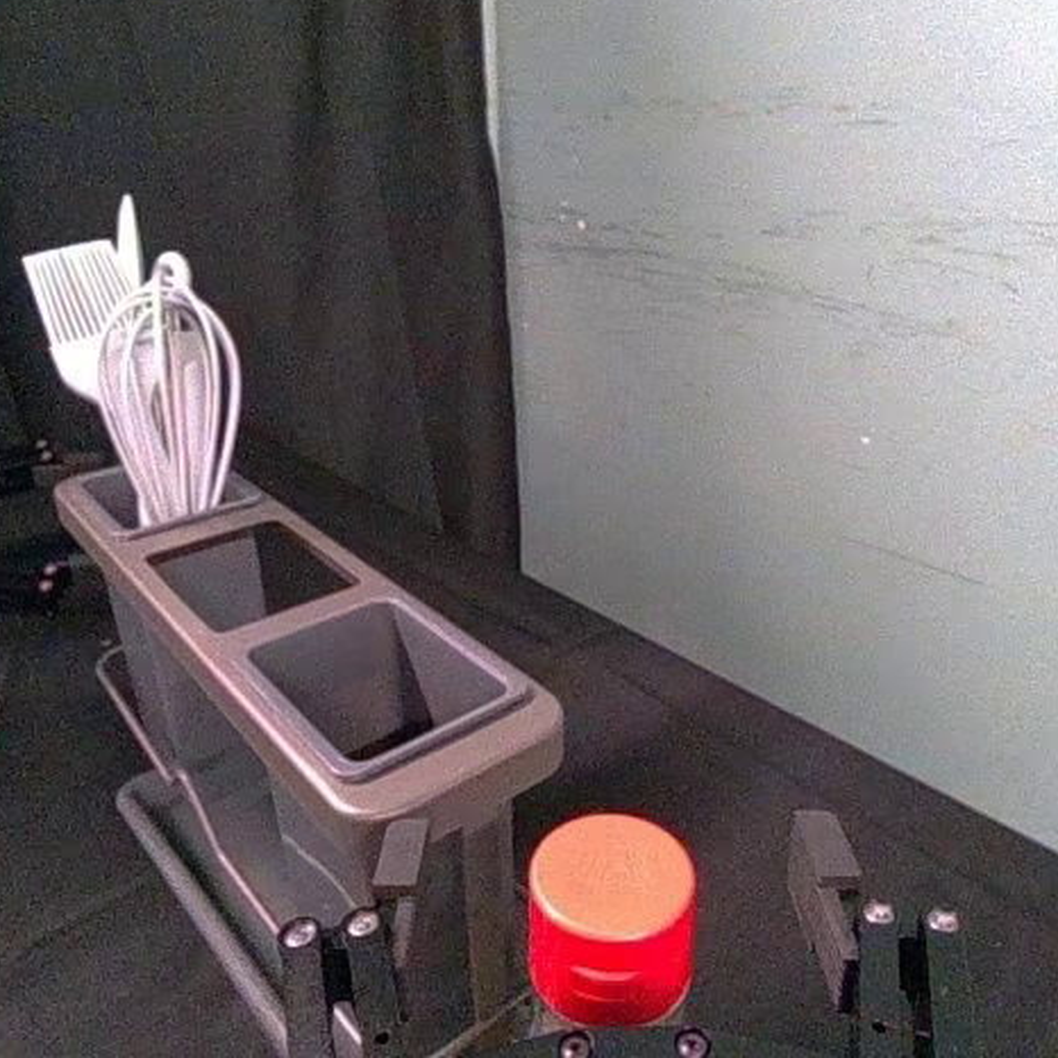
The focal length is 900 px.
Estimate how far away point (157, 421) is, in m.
0.322
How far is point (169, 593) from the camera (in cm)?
26.3
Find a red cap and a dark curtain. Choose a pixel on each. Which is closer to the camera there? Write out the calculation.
Red cap: pixel (611, 916), depth ≈ 14.8 cm
Dark curtain: pixel (348, 244), depth ≈ 92.8 cm
Depths: 14.8 < 92.8
Closer: red cap
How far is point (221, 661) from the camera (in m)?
0.230
